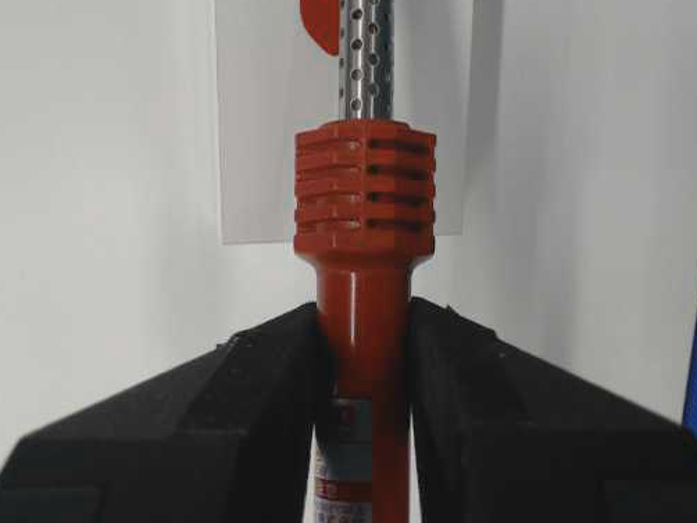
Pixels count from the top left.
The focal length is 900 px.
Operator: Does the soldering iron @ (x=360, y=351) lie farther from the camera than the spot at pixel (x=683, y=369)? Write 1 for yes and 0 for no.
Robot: 0
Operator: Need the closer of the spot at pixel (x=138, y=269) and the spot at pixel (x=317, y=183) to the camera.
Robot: The spot at pixel (x=317, y=183)
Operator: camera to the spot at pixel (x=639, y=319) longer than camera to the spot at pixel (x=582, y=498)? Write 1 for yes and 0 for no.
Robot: 1
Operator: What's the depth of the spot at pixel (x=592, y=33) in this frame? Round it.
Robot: ~9 inches
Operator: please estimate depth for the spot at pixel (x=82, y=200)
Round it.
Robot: ~8 inches
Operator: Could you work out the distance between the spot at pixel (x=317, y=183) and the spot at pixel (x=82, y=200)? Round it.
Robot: ~3 inches
